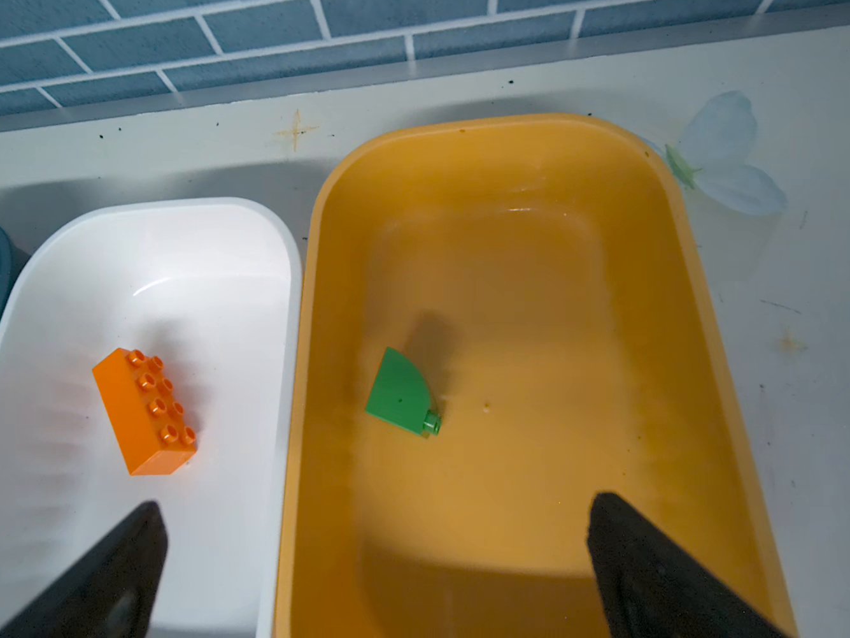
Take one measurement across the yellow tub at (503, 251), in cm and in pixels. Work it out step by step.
True size ≈ 16.3 cm
Edges: (295, 381), (728, 372)
Size in pixels = √((728 − 295)² + (381 − 372)²) = 433 px
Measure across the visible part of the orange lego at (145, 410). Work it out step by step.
True size ≈ 6.8 cm
Edges: (122, 348), (169, 473)
Size in pixels = √((169 − 122)² + (473 − 348)²) = 134 px
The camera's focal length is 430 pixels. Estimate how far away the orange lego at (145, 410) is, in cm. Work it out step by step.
Distance = focal length × true size ÷ size in pixels = 430 × 6.8 ÷ 134 = 21.8 cm
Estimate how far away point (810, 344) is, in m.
0.212
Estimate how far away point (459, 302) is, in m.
0.246
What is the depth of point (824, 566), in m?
0.182
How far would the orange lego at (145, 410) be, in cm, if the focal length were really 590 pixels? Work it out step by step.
Distance = focal length × true size ÷ size in pixels = 590 × 6.8 ÷ 134 = 29.9 cm
